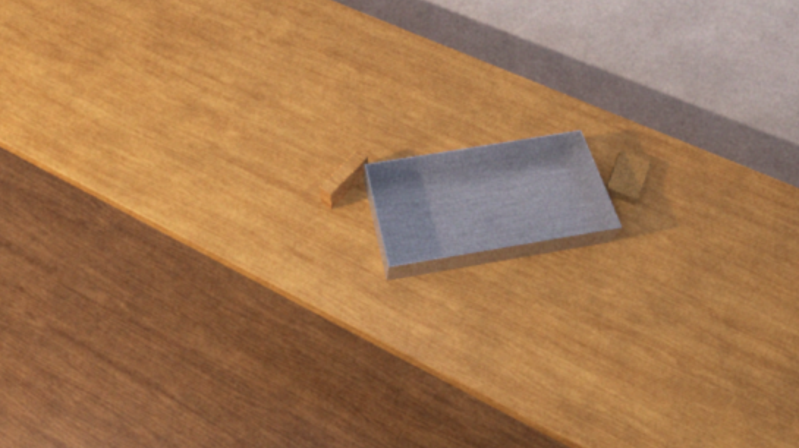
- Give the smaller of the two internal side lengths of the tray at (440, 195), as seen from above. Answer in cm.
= 16.2
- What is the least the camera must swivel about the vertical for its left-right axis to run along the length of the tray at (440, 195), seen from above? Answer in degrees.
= 13
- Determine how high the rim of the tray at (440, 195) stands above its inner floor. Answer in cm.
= 4.6
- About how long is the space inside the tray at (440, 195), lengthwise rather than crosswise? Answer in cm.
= 32.5
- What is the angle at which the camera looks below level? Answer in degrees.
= 62
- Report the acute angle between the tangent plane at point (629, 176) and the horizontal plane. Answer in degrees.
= 0
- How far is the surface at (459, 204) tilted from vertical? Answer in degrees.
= 90
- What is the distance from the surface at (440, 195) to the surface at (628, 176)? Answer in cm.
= 28.0
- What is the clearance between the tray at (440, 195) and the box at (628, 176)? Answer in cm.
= 1.9
